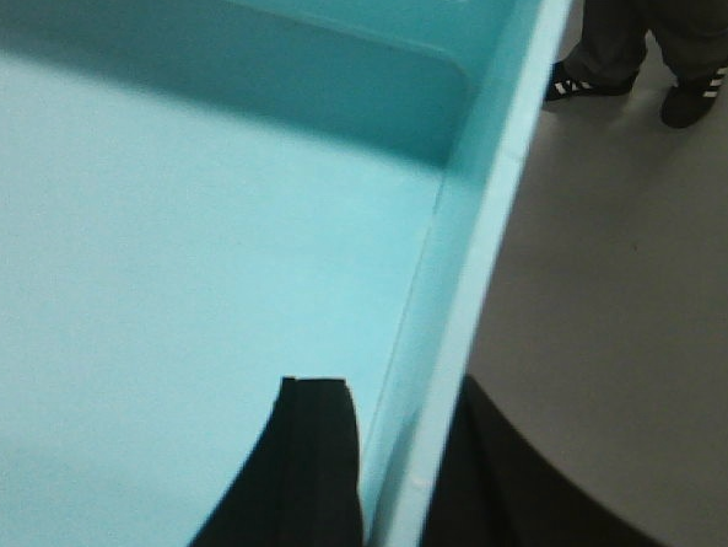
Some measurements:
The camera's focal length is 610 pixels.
### What distance is point (496, 540) from the camera at? Use a full sentence.
Looking through the camera, point (496, 540) is about 3.0 inches away.

### Point (636, 113) or point (457, 456): which one is farther away from the camera? Use a full sentence.
Of point (636, 113) and point (457, 456), the one sitting further away is point (636, 113).

### how far between point (487, 41) and point (39, 236)
Use a full sentence.
Between point (487, 41) and point (39, 236), the distance is 6.2 inches.

### Along the viewing direction, how far away is point (487, 41)? Use a full sentence.
From the lens, point (487, 41) is about 7.9 inches away.

### I'd like to know the distance between point (138, 505) and point (496, 540). Use a full sentence.
The estimated distance from point (496, 540) to point (138, 505) is 6.0 inches.

### What is the distance between the camera and point (138, 505)? Use a full sentence.
Judging by eye, point (138, 505) is 7.7 inches from the camera.

### What distance is point (592, 419) from the camera at? Use a full sentence.
Measured from the camera, point (592, 419) is 47.8 inches away.

